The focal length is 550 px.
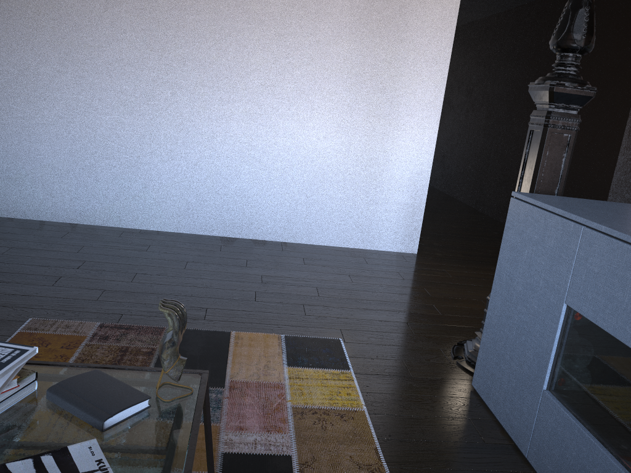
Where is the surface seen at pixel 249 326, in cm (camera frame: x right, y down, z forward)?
(-32, 42, 263)

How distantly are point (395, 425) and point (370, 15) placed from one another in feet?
9.77

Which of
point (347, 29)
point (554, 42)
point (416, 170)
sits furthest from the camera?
point (416, 170)

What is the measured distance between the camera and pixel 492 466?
70.4 inches

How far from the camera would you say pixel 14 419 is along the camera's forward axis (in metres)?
1.08

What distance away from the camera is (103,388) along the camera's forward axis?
117 cm

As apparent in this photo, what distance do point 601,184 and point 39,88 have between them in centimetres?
439

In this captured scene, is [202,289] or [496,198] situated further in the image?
[496,198]

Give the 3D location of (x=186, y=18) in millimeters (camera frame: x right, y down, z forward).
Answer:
(-890, -1526, 3766)

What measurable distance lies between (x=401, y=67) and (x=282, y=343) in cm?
244

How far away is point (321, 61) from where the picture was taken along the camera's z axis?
3937 mm

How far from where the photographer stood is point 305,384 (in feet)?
7.02

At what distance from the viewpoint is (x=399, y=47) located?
397 centimetres

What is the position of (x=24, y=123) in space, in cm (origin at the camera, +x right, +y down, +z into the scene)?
(-204, -82, 383)

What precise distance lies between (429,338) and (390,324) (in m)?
0.22

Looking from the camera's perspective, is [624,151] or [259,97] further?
[624,151]

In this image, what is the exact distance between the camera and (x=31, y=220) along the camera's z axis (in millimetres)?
3974

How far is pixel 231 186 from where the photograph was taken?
4.10 meters

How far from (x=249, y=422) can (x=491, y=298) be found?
1.06 m

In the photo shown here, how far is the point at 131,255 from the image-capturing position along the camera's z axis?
347 cm

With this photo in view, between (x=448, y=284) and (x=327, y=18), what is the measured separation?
6.71ft

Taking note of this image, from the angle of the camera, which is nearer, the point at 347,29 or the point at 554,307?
the point at 554,307

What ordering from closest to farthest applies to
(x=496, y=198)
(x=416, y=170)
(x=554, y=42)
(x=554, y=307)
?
(x=554, y=307), (x=554, y=42), (x=416, y=170), (x=496, y=198)
